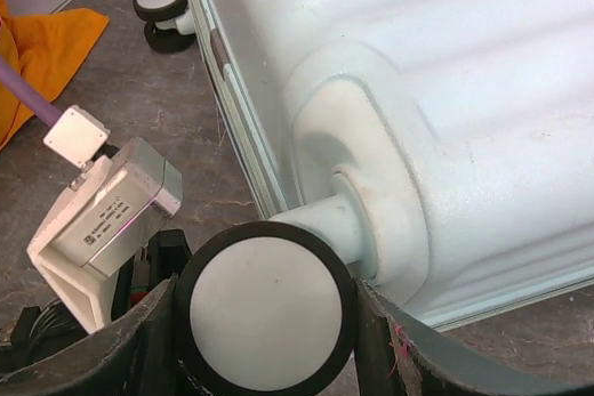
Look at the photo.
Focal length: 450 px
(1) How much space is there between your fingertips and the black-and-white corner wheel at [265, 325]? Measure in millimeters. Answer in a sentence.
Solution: Right now, the black-and-white corner wheel at [265, 325] is 22 millimeters from the gripper tips.
